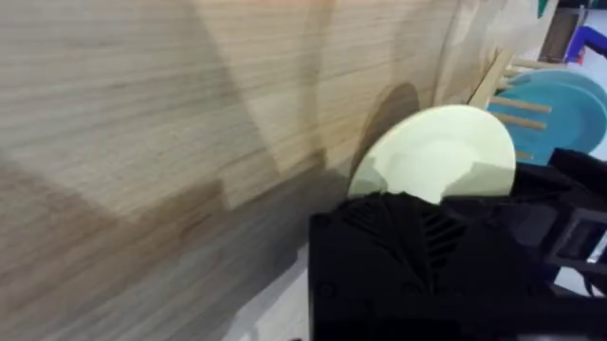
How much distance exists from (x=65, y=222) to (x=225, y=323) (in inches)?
3.40

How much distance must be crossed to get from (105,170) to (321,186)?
10.6 cm

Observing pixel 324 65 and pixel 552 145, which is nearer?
pixel 324 65

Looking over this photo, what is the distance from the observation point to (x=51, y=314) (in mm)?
85

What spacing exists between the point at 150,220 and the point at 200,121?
0.104 feet

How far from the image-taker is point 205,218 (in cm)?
11.5

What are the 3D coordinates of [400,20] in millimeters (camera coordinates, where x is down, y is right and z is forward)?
(-80, 52, 180)

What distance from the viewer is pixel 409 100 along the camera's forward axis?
0.748ft

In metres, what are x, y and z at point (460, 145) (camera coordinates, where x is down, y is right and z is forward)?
(-0.017, 0.096, 0.207)

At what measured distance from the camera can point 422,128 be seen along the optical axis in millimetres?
199

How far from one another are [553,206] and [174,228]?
21.6cm

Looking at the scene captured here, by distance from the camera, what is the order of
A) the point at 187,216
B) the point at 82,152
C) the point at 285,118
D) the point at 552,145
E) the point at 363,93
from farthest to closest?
the point at 552,145
the point at 363,93
the point at 285,118
the point at 187,216
the point at 82,152

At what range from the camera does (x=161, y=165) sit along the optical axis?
95 millimetres

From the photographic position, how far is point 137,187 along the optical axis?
91 millimetres

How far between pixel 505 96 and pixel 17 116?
414 mm

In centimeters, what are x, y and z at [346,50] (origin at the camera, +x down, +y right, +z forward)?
(-5.3, 2.0, 14.9)

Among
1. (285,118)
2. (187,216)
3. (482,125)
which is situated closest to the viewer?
(187,216)

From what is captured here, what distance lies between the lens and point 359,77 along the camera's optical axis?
0.166 meters

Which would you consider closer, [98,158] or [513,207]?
[98,158]

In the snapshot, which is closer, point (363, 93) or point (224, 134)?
point (224, 134)

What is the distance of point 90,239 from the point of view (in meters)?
0.086

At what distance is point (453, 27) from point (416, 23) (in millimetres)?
73

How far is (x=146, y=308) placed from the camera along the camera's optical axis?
4.26 inches
